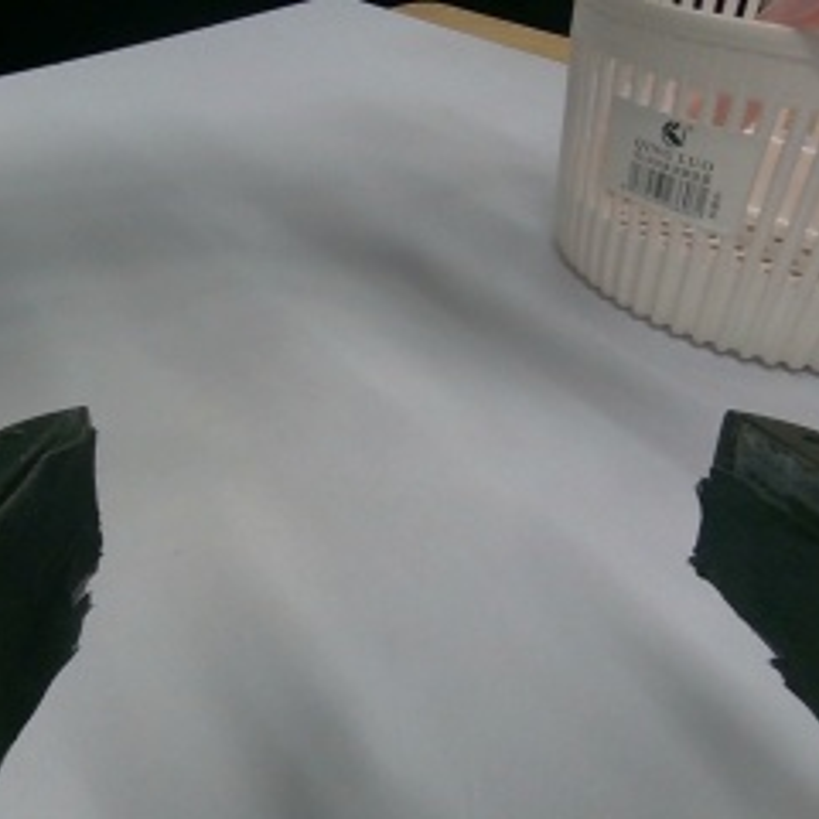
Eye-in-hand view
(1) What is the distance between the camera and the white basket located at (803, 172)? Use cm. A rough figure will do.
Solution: 20 cm.
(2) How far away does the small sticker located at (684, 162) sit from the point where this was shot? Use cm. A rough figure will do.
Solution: 22 cm.
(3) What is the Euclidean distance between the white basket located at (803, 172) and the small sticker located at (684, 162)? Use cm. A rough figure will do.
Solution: 3 cm.
